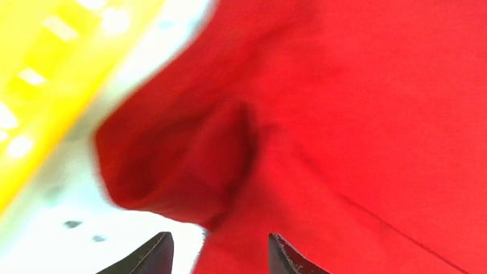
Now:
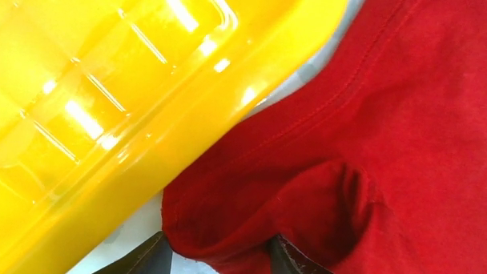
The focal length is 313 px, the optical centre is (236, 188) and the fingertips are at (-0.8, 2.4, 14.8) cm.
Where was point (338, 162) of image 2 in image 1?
[237, 103]
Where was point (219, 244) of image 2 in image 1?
[154, 193]
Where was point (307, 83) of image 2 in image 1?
[197, 39]
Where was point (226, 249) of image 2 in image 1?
[160, 196]
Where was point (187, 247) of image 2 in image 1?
[125, 200]
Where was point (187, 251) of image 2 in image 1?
[127, 203]
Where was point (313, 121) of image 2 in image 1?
[207, 70]
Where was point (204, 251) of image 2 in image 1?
[141, 200]
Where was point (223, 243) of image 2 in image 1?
[157, 191]
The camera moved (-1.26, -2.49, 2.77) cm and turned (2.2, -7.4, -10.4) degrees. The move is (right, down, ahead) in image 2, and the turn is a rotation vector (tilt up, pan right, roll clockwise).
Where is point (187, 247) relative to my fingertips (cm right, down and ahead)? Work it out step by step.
Match in image 1: (125, 200)
Lens distortion: small
With the camera's turn undone = (125, 200) rotated by (-2.2, 7.4, 10.4) degrees = (167, 195)
Parallax in y = 195 - 247 = -52 px
Pixels from centre = 195 - 188 = 7 px
Depth = (focal length · move down - pixels from centre · move ahead) / parallax = (313 · (-2.49) - 7 · 2.77) / (-52) = (-779.37 - 19.39) / (-52) = -798.76 / (-52) = 15.4 cm
Right of the camera = (x - centre x) · depth / focal length = (187 - 236) · 15.4 / 313 = -2.4 cm
Down from the camera = (y - centre y) · depth / focal length = (247 - 188) · 15.4 / 313 = 2.9 cm
Offset = (right, down, depth) - fingertips = (-2.4, 2.9, 15.4) - (-0.8, 2.4, 14.8) = (-1.6, 0.5, 0.6) cm
Between the fingers? yes
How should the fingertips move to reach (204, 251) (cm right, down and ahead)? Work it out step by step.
Match in image 1: (141, 200)
Lens distortion: small
With the camera's turn undone = (141, 200) rotated by (-2.2, 7.4, 10.4) degrees = (182, 198)
Parallax in y = 198 - 251 = -53 px
Pixels from centre = 198 - 188 = 10 px
Depth = (focal length · move down - pixels from centre · move ahead) / parallax = (313 · (-2.49) - 10 · 2.77) / (-53) = (-779.37 - 27.7) / (-53) = -807.07 / (-53) = 15.2 cm
Right of the camera = (x - centre x) · depth / focal length = (204 - 236) · 15.2 / 313 = -1.6 cm
Down from the camera = (y - centre y) · depth / focal length = (251 - 188) · 15.2 / 313 = 3.1 cm
Offset = (right, down, depth) - fingertips = (-1.6, 3.1, 15.2) - (-0.8, 2.4, 14.8) = (-0.8, 0.7, 0.4) cm
Between the fingers? yes
